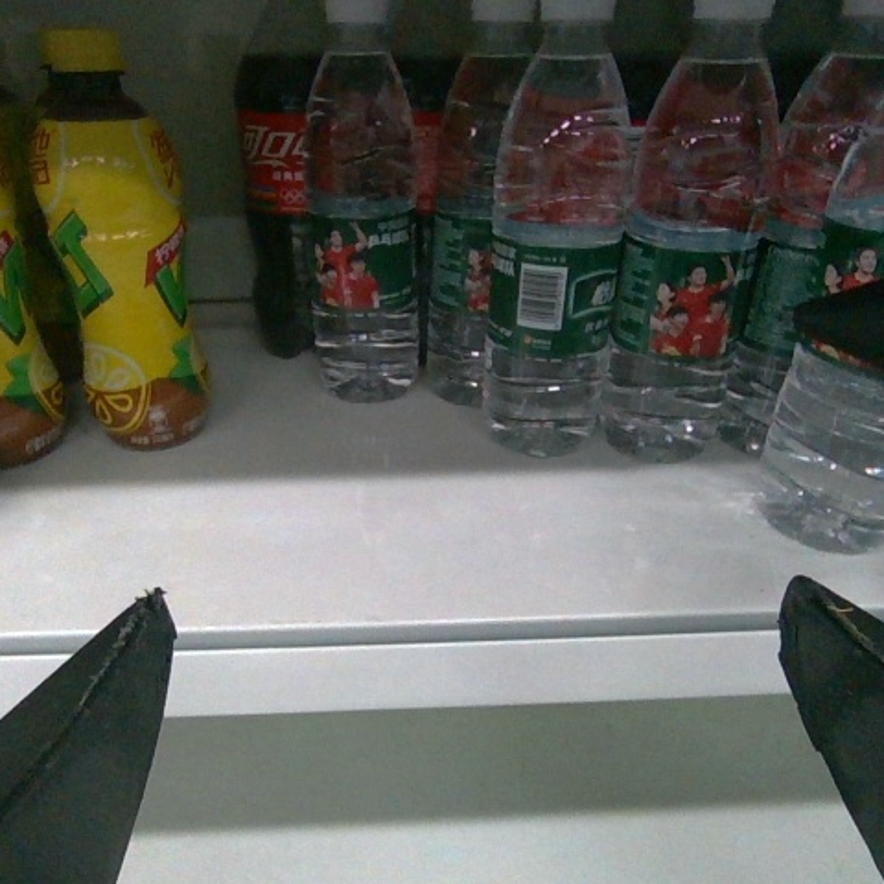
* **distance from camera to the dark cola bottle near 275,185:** 44.7 cm.
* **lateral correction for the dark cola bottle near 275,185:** Left.
